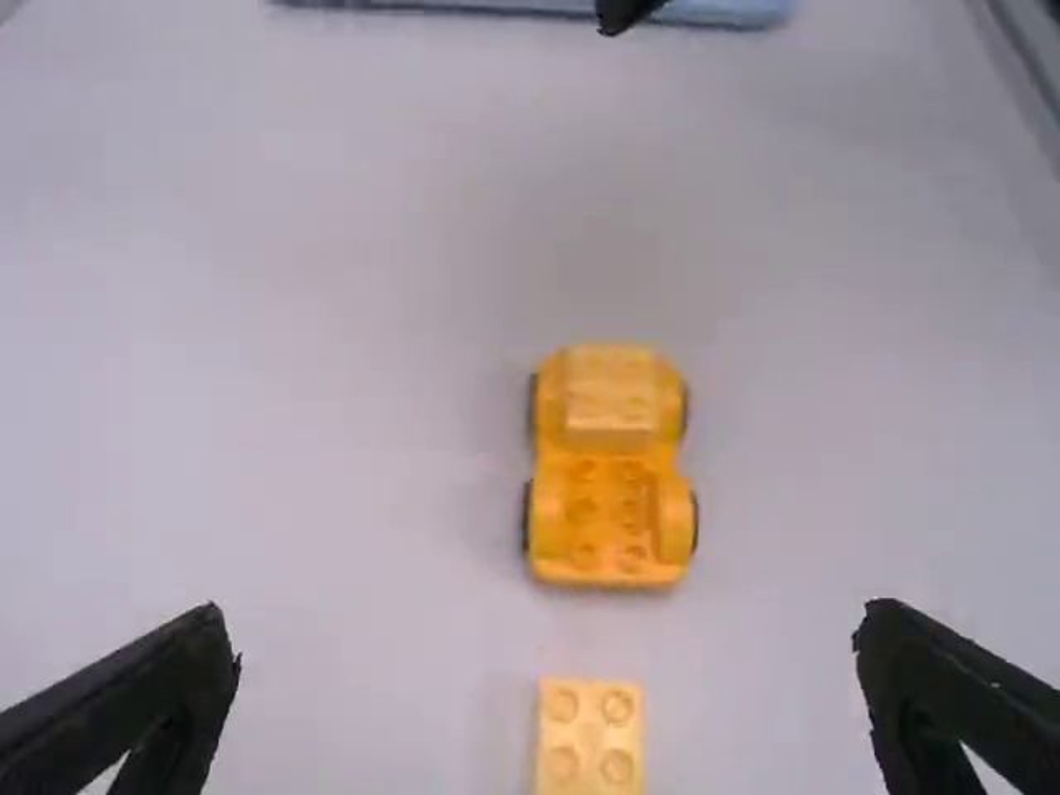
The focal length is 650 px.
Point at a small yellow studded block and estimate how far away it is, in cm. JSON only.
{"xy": [592, 726], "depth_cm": 19.2}
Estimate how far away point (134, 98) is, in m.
0.40
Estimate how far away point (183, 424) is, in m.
0.27
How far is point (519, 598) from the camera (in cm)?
23.3
